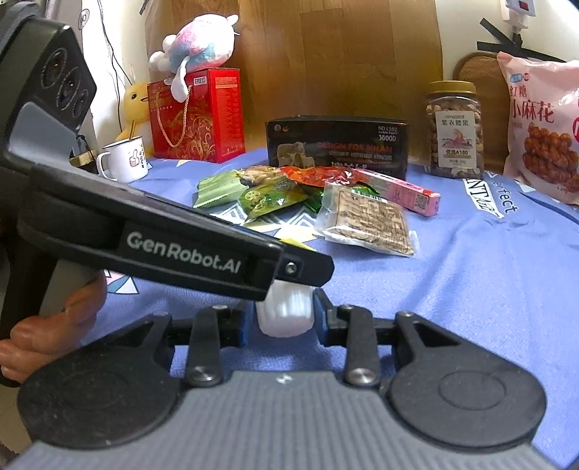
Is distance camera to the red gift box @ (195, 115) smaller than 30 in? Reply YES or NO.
YES
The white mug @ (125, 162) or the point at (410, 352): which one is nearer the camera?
point at (410, 352)
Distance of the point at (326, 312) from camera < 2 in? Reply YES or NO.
NO
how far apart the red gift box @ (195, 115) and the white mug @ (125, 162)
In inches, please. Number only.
6.8
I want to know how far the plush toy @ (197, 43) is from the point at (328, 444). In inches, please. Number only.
21.6
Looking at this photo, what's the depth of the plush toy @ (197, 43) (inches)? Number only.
15.2
